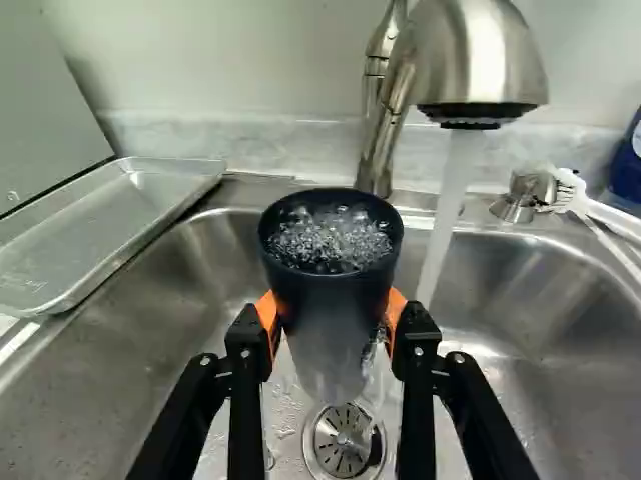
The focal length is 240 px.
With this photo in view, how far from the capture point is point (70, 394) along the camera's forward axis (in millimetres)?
222

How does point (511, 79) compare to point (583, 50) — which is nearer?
point (511, 79)

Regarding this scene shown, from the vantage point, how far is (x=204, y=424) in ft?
0.365

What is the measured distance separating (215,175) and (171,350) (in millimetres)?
271

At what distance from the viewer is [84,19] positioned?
0.359 meters

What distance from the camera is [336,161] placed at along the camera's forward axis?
16.30 inches

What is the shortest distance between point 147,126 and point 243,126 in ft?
0.632

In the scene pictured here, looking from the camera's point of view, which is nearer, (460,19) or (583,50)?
(460,19)

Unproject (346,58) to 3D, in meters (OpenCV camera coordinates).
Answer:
(0.024, -0.274, 0.342)

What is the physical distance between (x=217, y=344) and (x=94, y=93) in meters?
0.521

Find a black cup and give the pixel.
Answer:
(330, 285)

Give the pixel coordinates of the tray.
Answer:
[111, 235]

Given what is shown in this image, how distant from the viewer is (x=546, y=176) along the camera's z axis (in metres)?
0.261

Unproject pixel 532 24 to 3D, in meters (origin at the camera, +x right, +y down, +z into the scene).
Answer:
(0.253, -0.279, 0.283)

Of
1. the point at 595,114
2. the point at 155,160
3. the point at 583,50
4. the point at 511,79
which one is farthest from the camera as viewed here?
the point at 155,160

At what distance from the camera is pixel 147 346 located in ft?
0.986

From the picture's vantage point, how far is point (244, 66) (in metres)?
0.371

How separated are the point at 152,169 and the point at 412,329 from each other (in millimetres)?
542

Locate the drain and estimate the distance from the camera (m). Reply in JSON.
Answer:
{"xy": [343, 442], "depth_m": 0.322}

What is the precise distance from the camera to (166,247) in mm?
312
